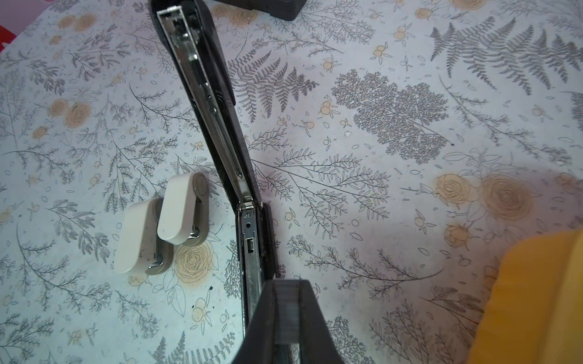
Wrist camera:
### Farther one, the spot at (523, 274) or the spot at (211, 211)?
the spot at (211, 211)

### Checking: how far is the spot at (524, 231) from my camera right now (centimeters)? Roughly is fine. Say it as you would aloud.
seventeen centimetres

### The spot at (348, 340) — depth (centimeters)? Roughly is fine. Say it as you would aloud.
sixteen centimetres

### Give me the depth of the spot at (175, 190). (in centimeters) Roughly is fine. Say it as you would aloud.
nineteen centimetres

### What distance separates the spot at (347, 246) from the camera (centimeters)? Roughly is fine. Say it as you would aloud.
eighteen centimetres

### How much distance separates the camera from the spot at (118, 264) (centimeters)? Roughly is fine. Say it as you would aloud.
sixteen centimetres

